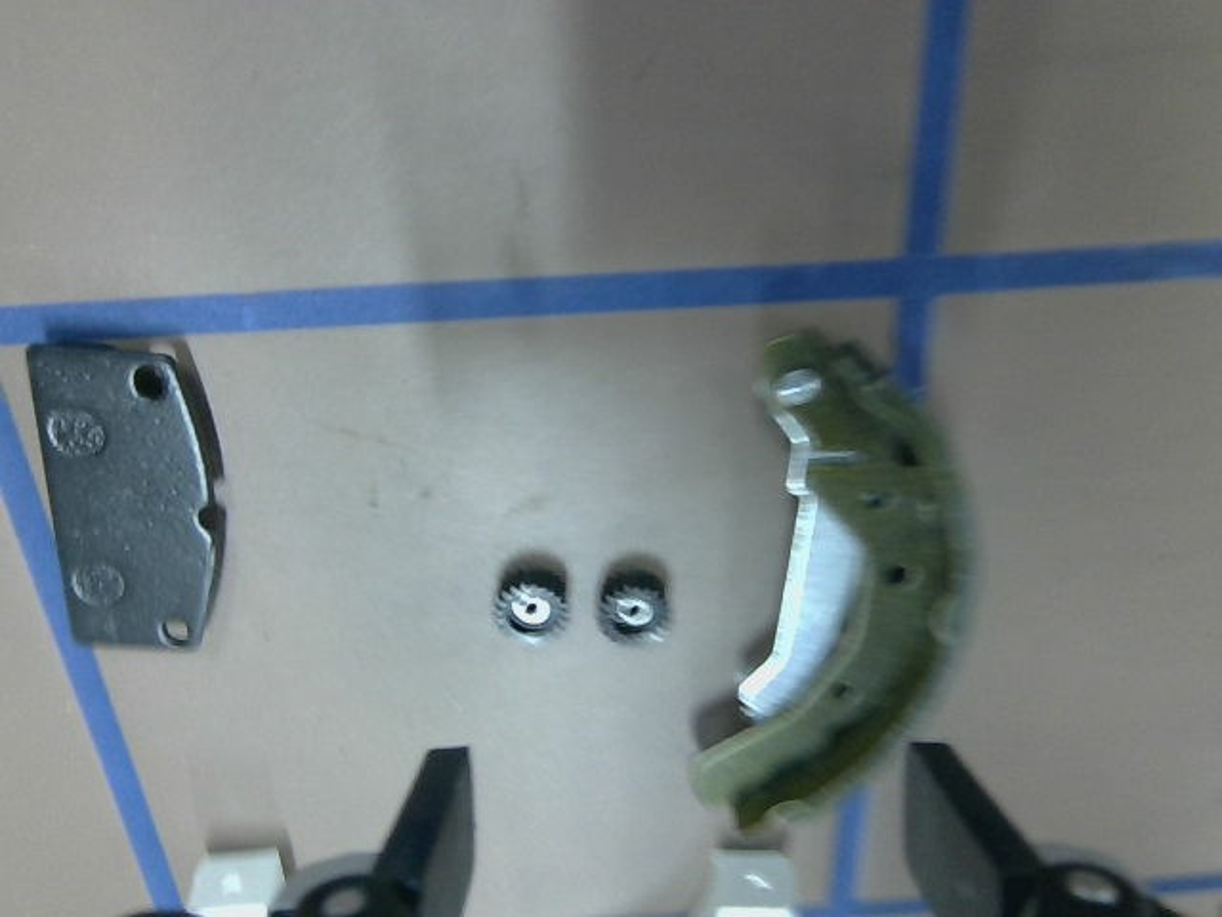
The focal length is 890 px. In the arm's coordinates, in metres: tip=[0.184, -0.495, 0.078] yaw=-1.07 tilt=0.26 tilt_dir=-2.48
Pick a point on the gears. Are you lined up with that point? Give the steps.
Gears: pixel (531, 608)
Going straight down, the gripper lands at: (644, 532)
Gap right in the image ≈ -0.034 m
Gap up in the image ≈ -0.025 m
Image right, in the arm's axes = (cos(yaw), sin(yaw)) = (cos(-1.07), sin(-1.07)) = (0.480, -0.877)
Image up, in the arm's axes = (-sin(yaw), cos(yaw)) = (0.877, 0.480)
Move = gap right * image right + gap up * image up = -0.034 * (0.480, -0.877) + (-0.025) * (0.877, 0.480) = (-0.038, 0.018) m
New position = tip + move = (0.184, -0.495) + (-0.038, 0.018) = (0.146, -0.477) m
Length of the move = sqrt((-0.038)^2 + 0.018^2) = 0.042 m
Lined up (within 0.02 m)? 0.042 >= 0.02, so no
